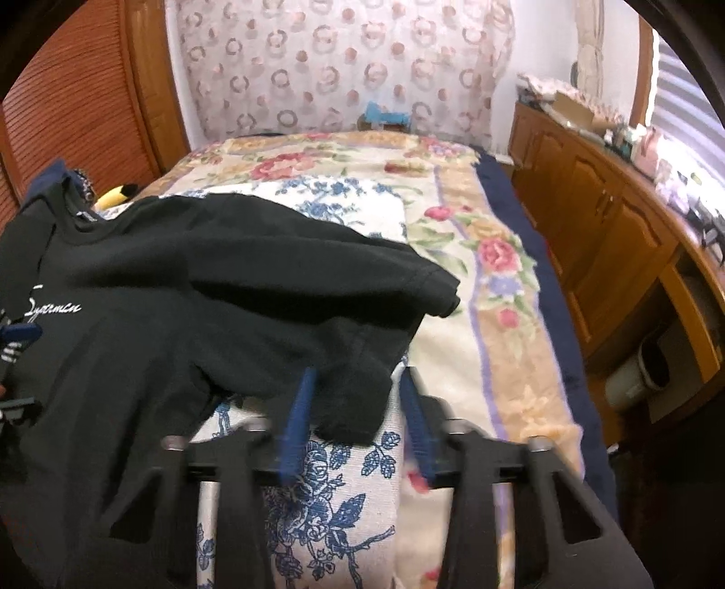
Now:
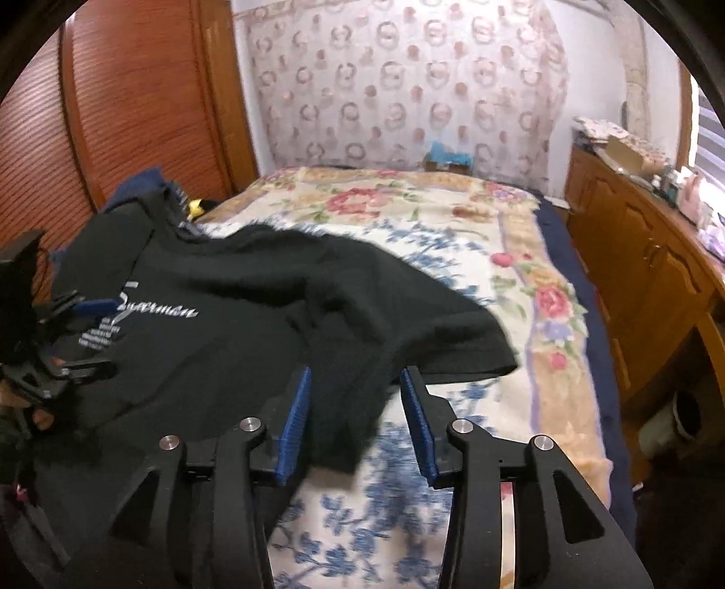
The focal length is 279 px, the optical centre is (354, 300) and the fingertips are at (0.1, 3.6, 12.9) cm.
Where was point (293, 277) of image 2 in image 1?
[173, 252]
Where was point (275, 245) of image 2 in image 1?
[158, 217]
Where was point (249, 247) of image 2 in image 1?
[134, 225]
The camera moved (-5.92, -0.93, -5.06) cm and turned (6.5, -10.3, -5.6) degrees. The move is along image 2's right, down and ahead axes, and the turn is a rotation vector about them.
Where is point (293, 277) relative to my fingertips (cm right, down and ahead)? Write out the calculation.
Match in image 1: (173, 252)
Lens distortion: too large to triangulate
Depth ≈ 24.6 cm
Right of the camera = (x - centre x) * depth / focal length = (293 - 354) * 24.6 / 279 = -5.4 cm
Down from the camera = (y - centre y) * depth / focal length = (277 - 300) * 24.6 / 279 = -2.0 cm
From the fingertips = (right, down, depth) - fingertips = (-5.4, -2.0, 24.6) - (0.1, 3.6, 12.9) = (-5.5, -5.6, 11.7) cm
If I closed now, would that point be between the fingertips? no
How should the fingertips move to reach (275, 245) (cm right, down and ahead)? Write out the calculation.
Match in image 1: (158, 217)
Lens distortion: too large to triangulate
Depth ≈ 31.5 cm
Right of the camera ≈ -9.3 cm
Down from the camera ≈ -6.5 cm
From the fingertips = (right, down, depth) - fingertips = (-9.3, -6.5, 31.5) - (0.1, 3.6, 12.9) = (-9.4, -10.1, 18.6) cm
If I closed now, would that point be between the fingertips? no
